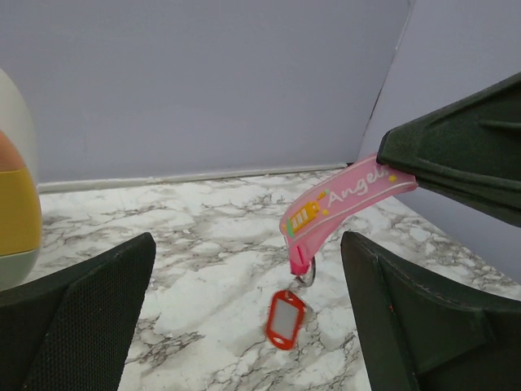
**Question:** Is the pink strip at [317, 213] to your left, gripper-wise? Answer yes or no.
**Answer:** No.

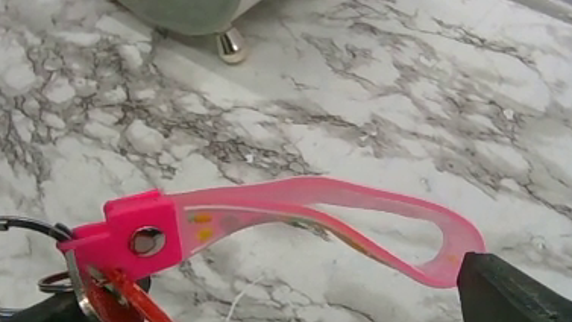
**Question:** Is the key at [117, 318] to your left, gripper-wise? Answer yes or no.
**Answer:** Yes.

